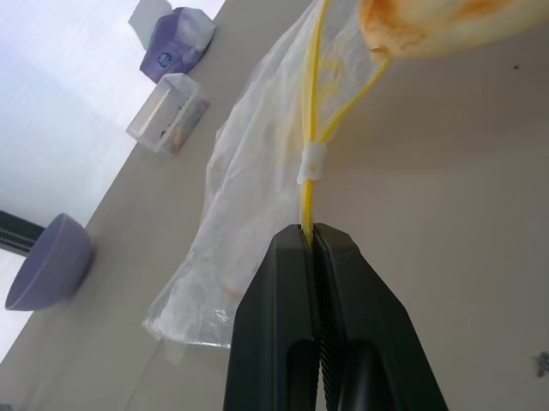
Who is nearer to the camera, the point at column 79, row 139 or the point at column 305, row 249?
The point at column 305, row 249.

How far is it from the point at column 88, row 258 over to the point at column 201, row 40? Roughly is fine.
39 cm.

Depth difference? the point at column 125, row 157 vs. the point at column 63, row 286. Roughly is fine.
36 cm.

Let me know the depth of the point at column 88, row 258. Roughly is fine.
46 cm.

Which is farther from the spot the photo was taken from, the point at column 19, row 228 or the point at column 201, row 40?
The point at column 19, row 228.

